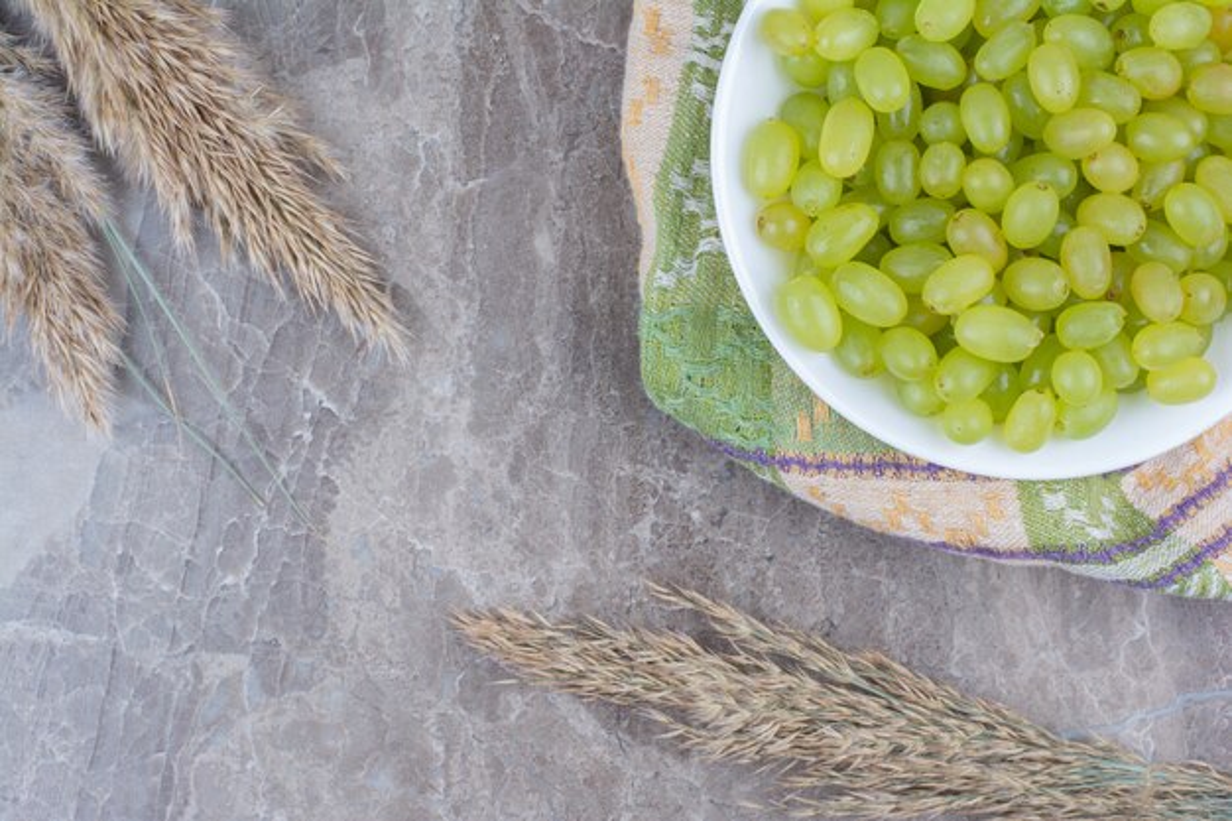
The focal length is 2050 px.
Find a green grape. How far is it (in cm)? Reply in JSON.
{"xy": [996, 333], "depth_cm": 47.4}
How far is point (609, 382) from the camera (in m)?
0.583
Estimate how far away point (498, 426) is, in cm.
58.6
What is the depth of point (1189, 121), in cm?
48.1
